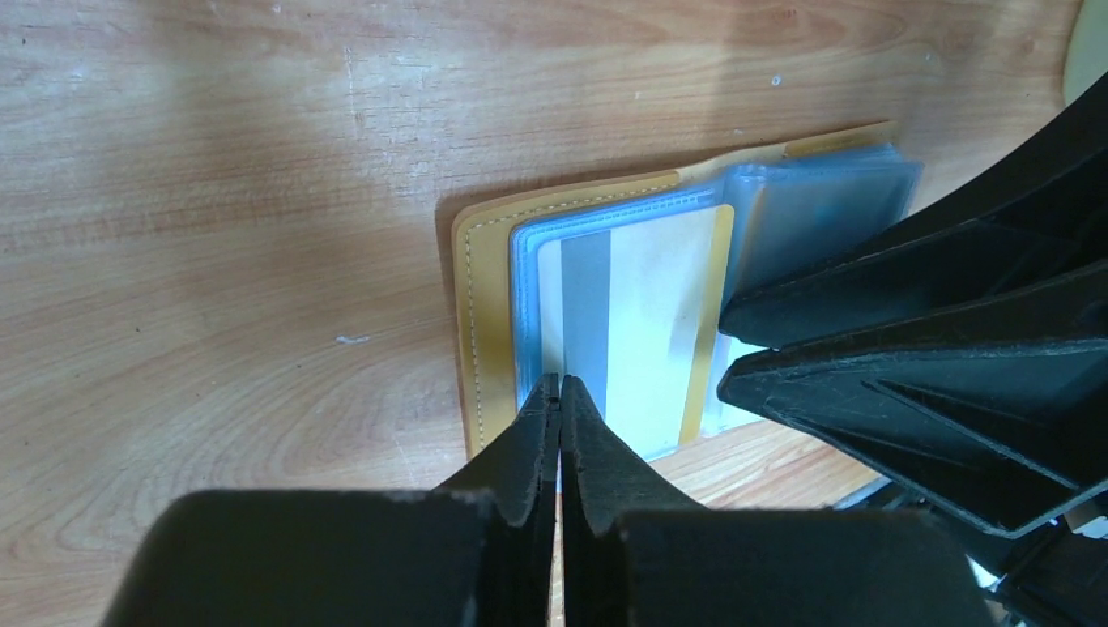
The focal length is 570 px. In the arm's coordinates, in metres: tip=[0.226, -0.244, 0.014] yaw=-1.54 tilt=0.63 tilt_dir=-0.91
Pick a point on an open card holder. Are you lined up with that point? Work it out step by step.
Open card holder: pixel (477, 328)
Going straight down, the gripper lands at: (540, 365)
Error right in the picture: about -0.018 m
Error up in the picture: about 0.020 m
Picture right, in the arm's axes = (cos(yaw), sin(yaw)) = (cos(-1.54), sin(-1.54)) = (0.031, -1.000)
Picture up, in the arm's axes = (-sin(yaw), cos(yaw)) = (1.000, 0.031)
Move = error right * picture right + error up * picture up = -0.018 * (0.031, -1.000) + 0.020 * (1.000, 0.031) = (0.019, 0.019) m
Goal = tip + move = (0.226, -0.244) + (0.019, 0.019) = (0.245, -0.225) m
Distance to move = sqrt(0.019^2 + 0.019^2) = 0.027 m
Lined up (within 0.02 m)? 0.027 >= 0.02, so no
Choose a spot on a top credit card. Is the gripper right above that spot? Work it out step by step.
Top credit card: pixel (639, 314)
Going straight down, the gripper lands at: (540, 365)
Error right in the picture: about 0.025 m
Error up in the picture: about 0.014 m
Picture right, in the arm's axes = (cos(yaw), sin(yaw)) = (cos(-1.54), sin(-1.54)) = (0.031, -1.000)
Picture up, in the arm's axes = (-sin(yaw), cos(yaw)) = (1.000, 0.031)
Move = error right * picture right + error up * picture up = 0.025 * (0.031, -1.000) + 0.014 * (1.000, 0.031) = (0.015, -0.025) m
Goal = tip + move = (0.226, -0.244) + (0.015, -0.025) = (0.241, -0.269) m
Distance to move = sqrt(0.015^2 + (-0.025)^2) = 0.029 m
Lined up (within 0.02 m)? 0.029 >= 0.02, so no
